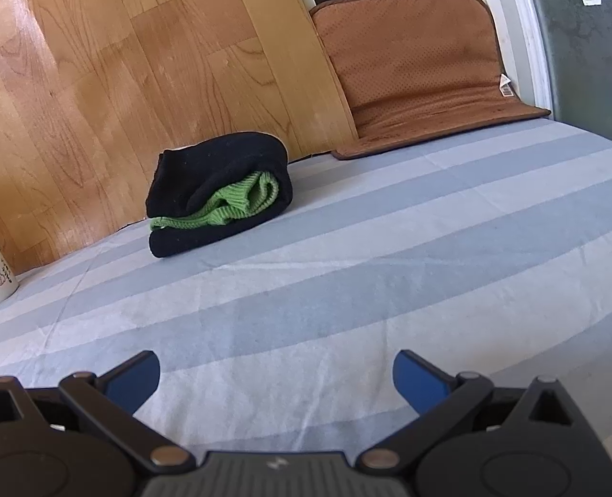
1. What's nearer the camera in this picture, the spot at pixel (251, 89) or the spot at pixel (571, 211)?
The spot at pixel (571, 211), it seems.
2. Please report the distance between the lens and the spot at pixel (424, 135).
That's 0.444 metres.
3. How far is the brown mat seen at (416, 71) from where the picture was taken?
That's 0.522 metres.
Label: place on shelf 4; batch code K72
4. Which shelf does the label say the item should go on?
The label says it should go on shelf 4.
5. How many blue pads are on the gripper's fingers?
Two pads
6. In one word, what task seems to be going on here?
Folding
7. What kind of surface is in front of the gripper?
It is a surface covered with a grey and white striped cloth.
